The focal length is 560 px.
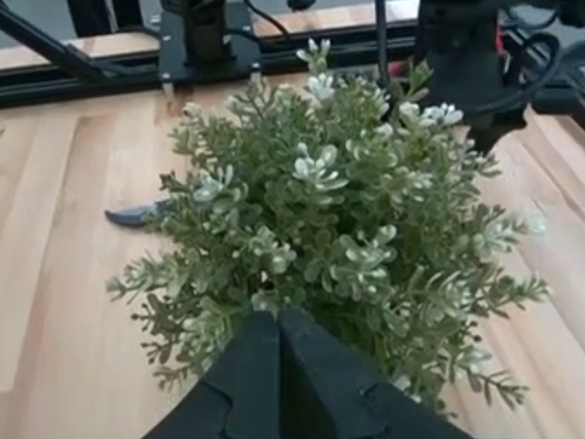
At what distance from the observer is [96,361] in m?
0.39

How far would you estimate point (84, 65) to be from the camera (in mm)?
657

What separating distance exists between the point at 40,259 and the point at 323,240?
1.138 feet

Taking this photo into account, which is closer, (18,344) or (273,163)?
(273,163)

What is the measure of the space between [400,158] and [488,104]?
0.650 feet

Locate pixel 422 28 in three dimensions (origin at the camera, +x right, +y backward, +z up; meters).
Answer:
(0.095, -0.437, 0.142)

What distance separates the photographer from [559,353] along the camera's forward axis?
0.40 metres

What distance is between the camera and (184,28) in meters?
0.66

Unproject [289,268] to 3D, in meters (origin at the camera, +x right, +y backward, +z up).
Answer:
(-0.002, -0.218, -0.019)

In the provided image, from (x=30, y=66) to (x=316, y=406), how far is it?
0.75 metres

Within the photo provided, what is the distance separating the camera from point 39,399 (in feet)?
1.21

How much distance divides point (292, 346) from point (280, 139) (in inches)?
5.77

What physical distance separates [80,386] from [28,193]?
0.813 feet

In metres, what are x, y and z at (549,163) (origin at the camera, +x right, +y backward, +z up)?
(0.238, -0.561, 0.051)

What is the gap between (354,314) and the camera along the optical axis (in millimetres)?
220

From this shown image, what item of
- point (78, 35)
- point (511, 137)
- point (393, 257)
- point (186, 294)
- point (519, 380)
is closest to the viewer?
point (393, 257)

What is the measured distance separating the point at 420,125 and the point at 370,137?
3.2 cm

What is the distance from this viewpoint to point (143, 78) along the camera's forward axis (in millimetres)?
677

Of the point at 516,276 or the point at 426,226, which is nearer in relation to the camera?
the point at 426,226

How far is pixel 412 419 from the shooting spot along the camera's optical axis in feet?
0.22

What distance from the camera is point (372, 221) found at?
0.23 m

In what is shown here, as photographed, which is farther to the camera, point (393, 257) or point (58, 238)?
point (58, 238)

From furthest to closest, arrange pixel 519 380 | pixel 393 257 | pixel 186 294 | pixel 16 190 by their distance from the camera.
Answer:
pixel 16 190 → pixel 519 380 → pixel 186 294 → pixel 393 257
